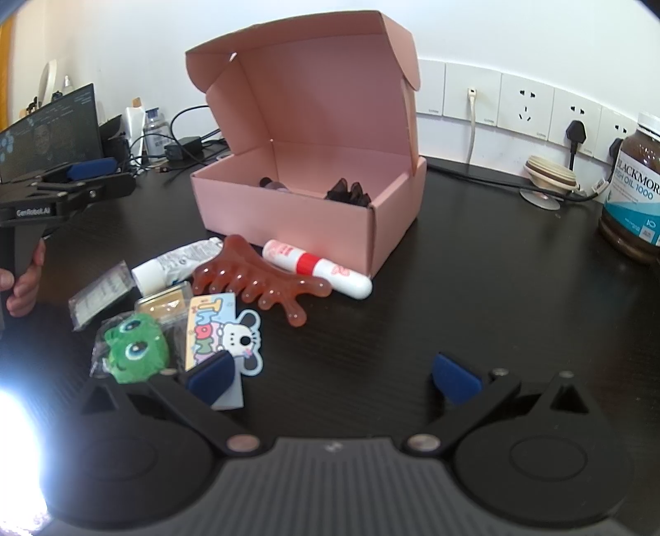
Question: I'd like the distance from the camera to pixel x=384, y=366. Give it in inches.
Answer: 6.1

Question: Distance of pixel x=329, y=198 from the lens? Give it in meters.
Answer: 0.241

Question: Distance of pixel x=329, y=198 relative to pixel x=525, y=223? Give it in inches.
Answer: 8.2

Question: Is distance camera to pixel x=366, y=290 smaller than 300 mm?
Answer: Yes.

